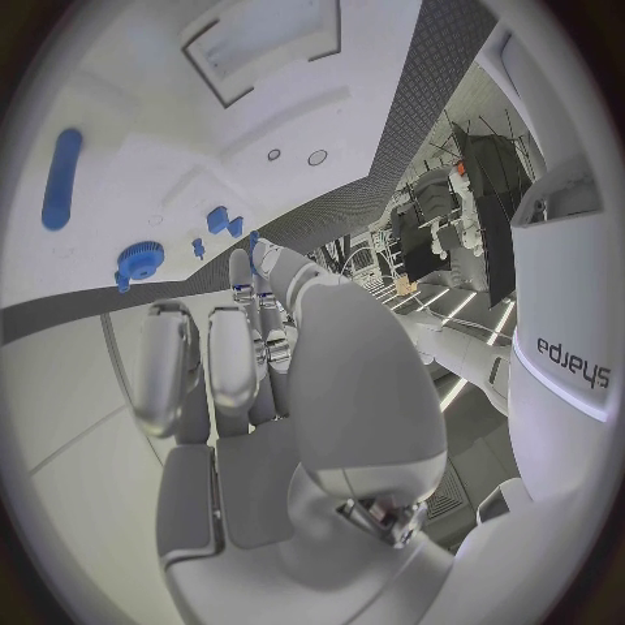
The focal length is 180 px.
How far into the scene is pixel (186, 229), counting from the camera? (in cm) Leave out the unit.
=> 17.2
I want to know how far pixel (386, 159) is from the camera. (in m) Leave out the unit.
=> 0.204
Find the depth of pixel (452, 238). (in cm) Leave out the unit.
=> 172.2
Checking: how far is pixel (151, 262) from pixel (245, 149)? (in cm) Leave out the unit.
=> 15.5
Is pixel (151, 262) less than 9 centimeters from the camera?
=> No
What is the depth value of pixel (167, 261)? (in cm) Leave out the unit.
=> 20.9
